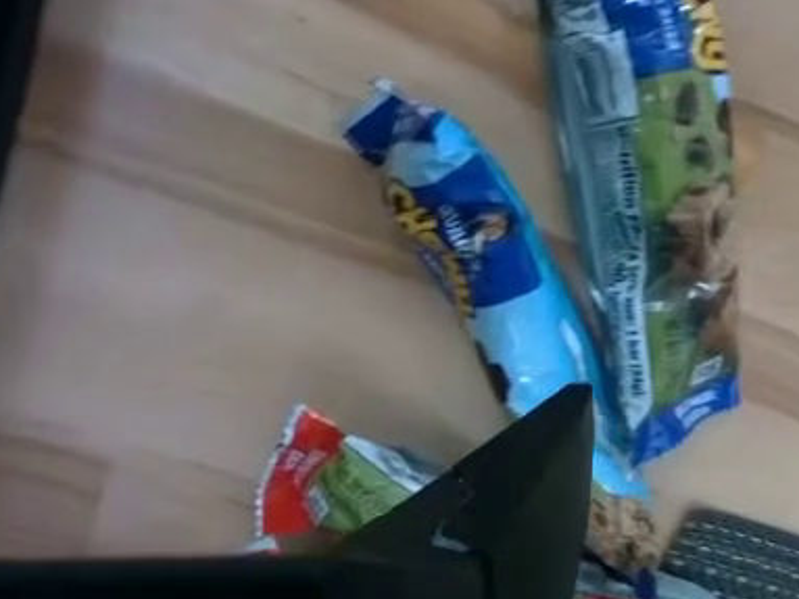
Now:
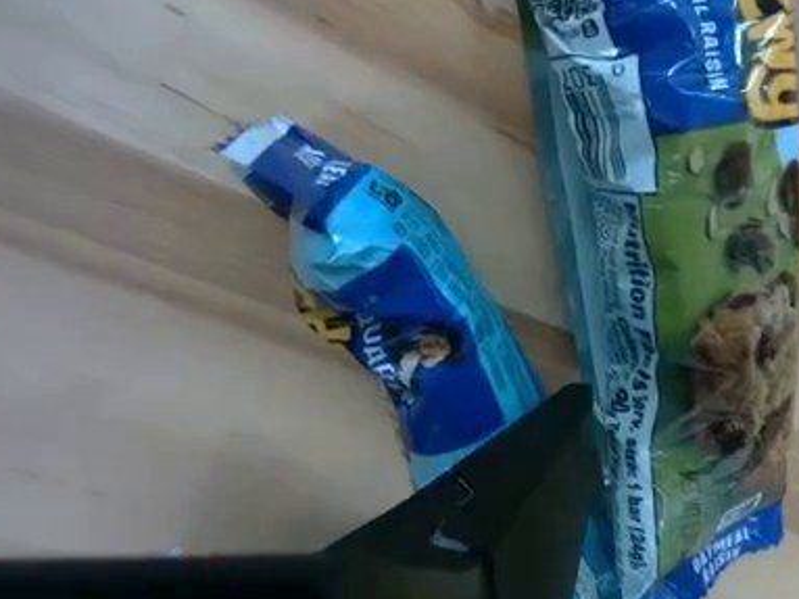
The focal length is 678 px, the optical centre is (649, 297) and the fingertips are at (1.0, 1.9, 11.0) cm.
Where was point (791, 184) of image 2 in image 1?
[725, 114]
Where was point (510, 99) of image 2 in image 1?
[528, 74]
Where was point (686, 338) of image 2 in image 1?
[663, 215]
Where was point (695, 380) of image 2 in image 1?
[671, 251]
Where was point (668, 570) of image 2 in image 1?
[659, 409]
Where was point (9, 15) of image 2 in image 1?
[184, 26]
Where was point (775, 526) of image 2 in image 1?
[733, 393]
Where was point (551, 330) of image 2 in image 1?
[560, 240]
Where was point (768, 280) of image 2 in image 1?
[714, 177]
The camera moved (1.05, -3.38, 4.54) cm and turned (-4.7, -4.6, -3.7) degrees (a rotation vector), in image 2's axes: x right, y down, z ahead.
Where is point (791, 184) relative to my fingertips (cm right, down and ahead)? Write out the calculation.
In image 1: (725, 114)
Lens distortion: small
Without the rotation = (725, 114) rotated by (4.7, 4.6, 3.7) degrees = (797, 57)
Parallax in y = 57 - 184 = -127 px
Pixels from centre = 57 - 297 = -240 px
Depth = (focal length × move down - pixels from centre × move ahead) / parallax = (678 × (-3.38) - (-240) × 4.54) / (-127) = (-2291.64 - (-1089.6)) / (-127) = -1202.04 / (-127) = 9.5 cm
Right of the camera = (x - centre x) × depth / focal length = (791 - 649) × 9.5 / 678 = 2.0 cm
Down from the camera = (y - centre y) × depth / focal length = (184 - 297) × 9.5 / 678 = -1.6 cm
Offset = (right, down, depth) - fingertips = (2.0, -1.6, 9.5) - (1.0, 1.9, 11.0) = (1.0, -3.5, -1.5) cm
Between the fingers? no
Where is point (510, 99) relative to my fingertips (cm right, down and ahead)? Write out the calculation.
In image 1: (528, 74)
Lens distortion: small
Without the rotation = (528, 74) rotated by (4.7, 4.6, 3.7) degrees = (597, 7)
Parallax in y = 7 - 99 = -92 px
Pixels from centre = 7 - 297 = -290 px
Depth = (focal length × move down - pixels from centre × move ahead) / parallax = (678 × (-3.38) - (-290) × 4.54) / (-92) = (-2291.64 - (-1316.6)) / (-92) = -975.04 / (-92) = 10.6 cm
Right of the camera = (x - centre x) × depth / focal length = (510 - 649) × 10.6 / 678 = -2.2 cm
Down from the camera = (y - centre y) × depth / focal length = (99 - 297) × 10.6 / 678 = -3.1 cm
Offset = (right, down, depth) - fingertips = (-2.2, -3.1, 10.6) - (1.0, 1.9, 11.0) = (-3.2, -5.0, -0.4) cm
Between the fingers? no
